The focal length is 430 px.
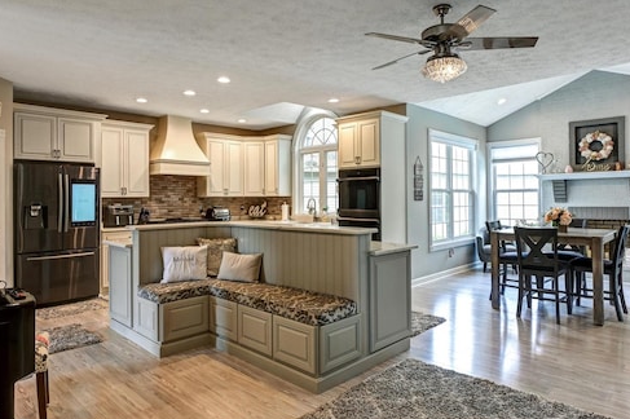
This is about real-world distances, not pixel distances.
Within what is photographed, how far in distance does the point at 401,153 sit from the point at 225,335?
366 centimetres

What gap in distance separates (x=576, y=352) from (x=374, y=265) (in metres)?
1.93

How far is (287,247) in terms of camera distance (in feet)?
12.9

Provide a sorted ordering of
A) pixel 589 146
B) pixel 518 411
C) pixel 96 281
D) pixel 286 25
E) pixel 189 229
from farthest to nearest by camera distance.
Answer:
1. pixel 589 146
2. pixel 96 281
3. pixel 189 229
4. pixel 286 25
5. pixel 518 411

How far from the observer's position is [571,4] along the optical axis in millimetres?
2794

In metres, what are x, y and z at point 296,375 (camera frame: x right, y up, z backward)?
(-0.13, -1.21, -3.16)

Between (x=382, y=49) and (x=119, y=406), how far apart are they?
3413 millimetres

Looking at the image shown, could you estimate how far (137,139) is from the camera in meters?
6.60

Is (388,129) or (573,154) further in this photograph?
(573,154)

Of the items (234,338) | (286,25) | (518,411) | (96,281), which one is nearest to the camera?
(518,411)

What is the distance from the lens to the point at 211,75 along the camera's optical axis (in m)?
4.62

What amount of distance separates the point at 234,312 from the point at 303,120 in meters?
4.76

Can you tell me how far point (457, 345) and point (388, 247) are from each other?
1.16 meters

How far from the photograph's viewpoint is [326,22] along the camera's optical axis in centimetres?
313

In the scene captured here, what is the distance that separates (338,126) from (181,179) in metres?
3.02

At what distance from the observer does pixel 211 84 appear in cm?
501

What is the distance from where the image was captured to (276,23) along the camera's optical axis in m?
3.17

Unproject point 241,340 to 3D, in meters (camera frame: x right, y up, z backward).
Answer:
(-0.63, -1.11, -3.69)

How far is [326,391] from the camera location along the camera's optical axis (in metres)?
3.06

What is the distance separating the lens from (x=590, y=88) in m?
6.97

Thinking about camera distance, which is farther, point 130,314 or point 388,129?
point 388,129

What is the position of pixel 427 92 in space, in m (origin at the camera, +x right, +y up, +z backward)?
(1.46, 1.52, -5.42)

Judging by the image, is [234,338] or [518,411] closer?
[518,411]
